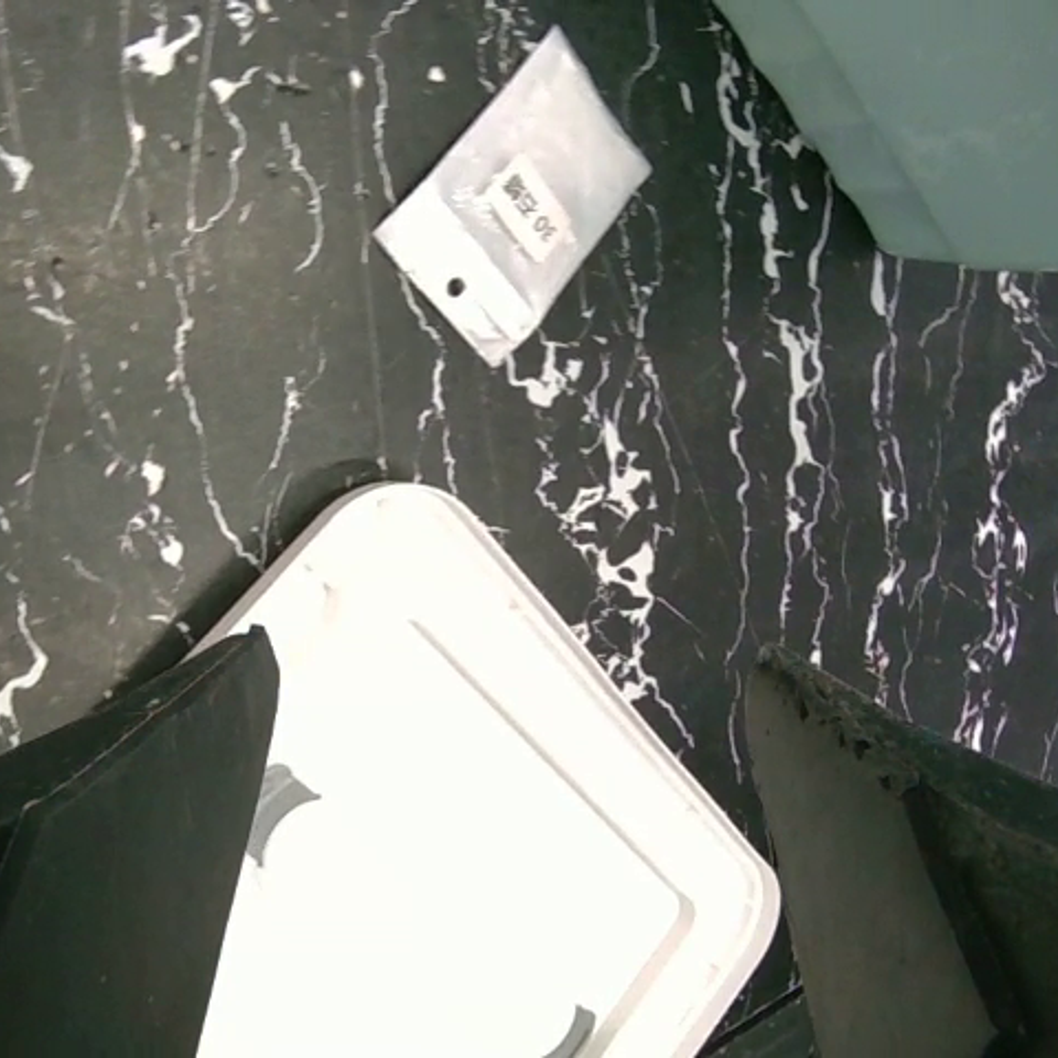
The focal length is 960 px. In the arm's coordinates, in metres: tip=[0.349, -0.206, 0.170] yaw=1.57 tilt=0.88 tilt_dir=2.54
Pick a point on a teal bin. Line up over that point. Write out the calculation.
Teal bin: pixel (1045, 133)
Where the gripper would land: (207, 518)
Gap right in the image ≈ 0.218 m
Gap up in the image ≈ 0.112 m
Image right, in the arm's axes = (cos(yaw), sin(yaw)) = (cos(1.57), sin(1.57)) = (0.001, 1.000)
Image up, in the arm's axes = (-sin(yaw), cos(yaw)) = (-1.000, 0.001)
Move = gap right × image right + gap up × image up = 0.218 × (0.001, 1.000) + 0.112 × (-1.000, 0.001) = (-0.112, 0.218) m
New position = tip + move = (0.349, -0.206) + (-0.112, 0.218) = (0.237, 0.012) m
Distance to move = √((-0.112)² + 0.218²) = 0.245 m
Already lined up (within 0.02 m)? 0.245 ≥ 0.02, so no
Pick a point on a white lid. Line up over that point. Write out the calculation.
White lid: pixel (505, 887)
Where the gripper would land: (207, 518)
Gap right in the image ≈ 0.100 m
Gap up in the image ≈ -0.147 m
Image right, in the arm's axes = (cos(yaw), sin(yaw)) = (cos(1.57), sin(1.57)) = (0.001, 1.000)
Image up, in the arm's axes = (-sin(yaw), cos(yaw)) = (-1.000, 0.001)
Move = gap right × image right + gap up × image up = 0.100 × (0.001, 1.000) + (-0.147) × (-1.000, 0.001) = (0.147, 0.100) m
New position = tip + move = (0.349, -0.206) + (0.147, 0.100) = (0.496, -0.106) m
Distance to move = √(0.147² + 0.100²) = 0.178 m
Already lined up (within 0.02 m)? 0.178 ≥ 0.02, so no
